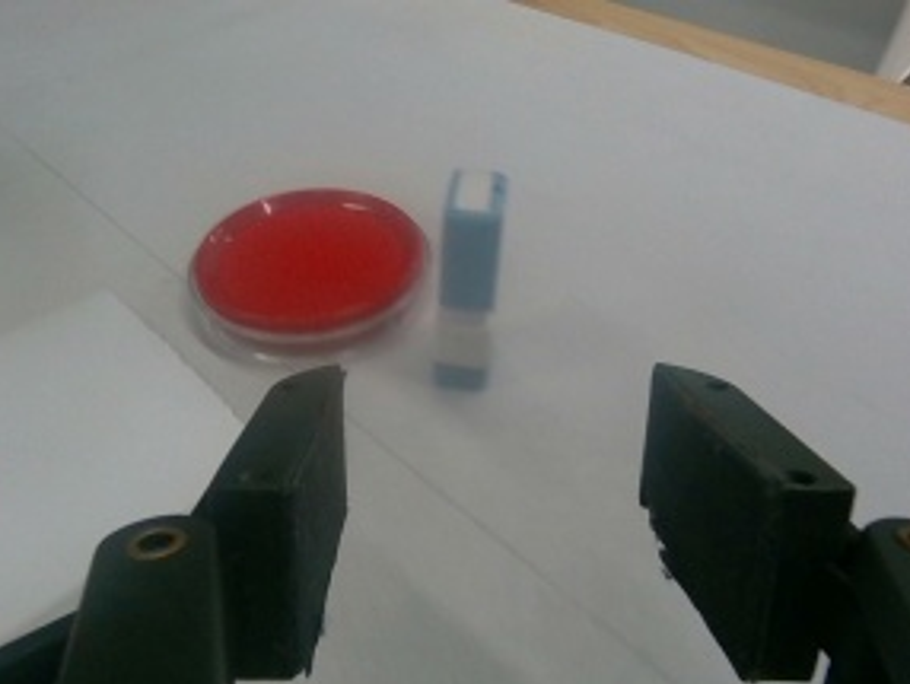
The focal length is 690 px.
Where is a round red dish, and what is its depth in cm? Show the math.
Position in the image: (307, 262)
Endpoints: (192, 265), (421, 265)
Size in pixels = 421 - 192 = 229 px
Actual size ~ 7.5 cm
Distance = focal length * actual size / size in pixels = 690 * 7.5 / 229 = 22.6 cm
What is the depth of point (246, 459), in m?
0.077
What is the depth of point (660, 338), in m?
0.219
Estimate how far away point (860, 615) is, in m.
0.066
